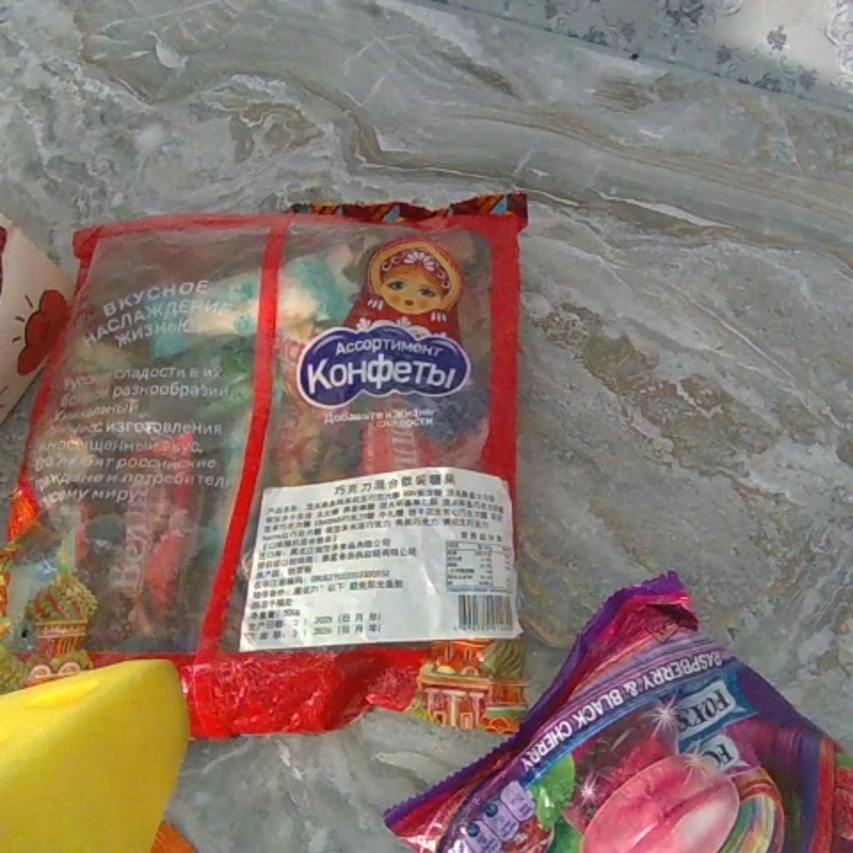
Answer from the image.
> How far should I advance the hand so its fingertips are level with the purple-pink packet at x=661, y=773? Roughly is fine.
Roughly 8 cm.
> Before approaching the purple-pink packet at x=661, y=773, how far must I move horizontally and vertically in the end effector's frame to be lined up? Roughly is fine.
Right by 4 cm, down by 11 cm.
